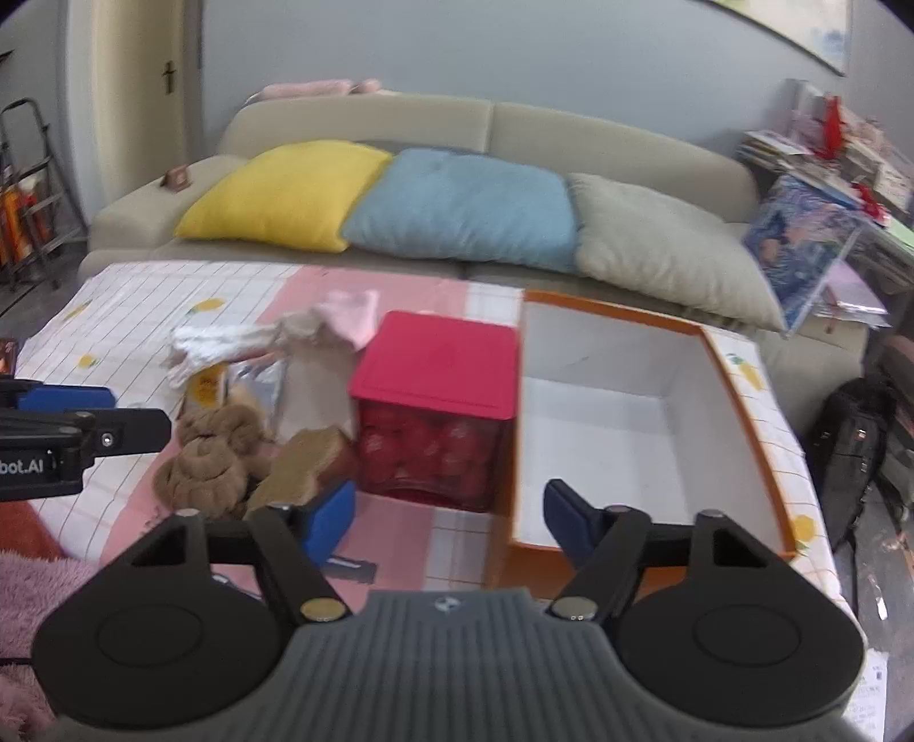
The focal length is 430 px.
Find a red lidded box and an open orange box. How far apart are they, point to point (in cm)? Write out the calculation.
Red lidded box: at (433, 370), depth ≈ 32.2 cm
Open orange box: at (760, 455), depth ≈ 28.1 cm
Offset across the image ≈ 27.5 cm
Depth offset = 32.2 − 28.1 = 4.1 cm
Straight-line distance = √(offset across the image² + depth offset²) = √(27.5² + 4.1²) = 27.8 cm
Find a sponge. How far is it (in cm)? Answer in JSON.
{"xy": [308, 463], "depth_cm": 31.7}
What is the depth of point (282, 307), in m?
0.595
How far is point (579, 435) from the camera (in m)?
0.442
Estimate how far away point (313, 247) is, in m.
0.723
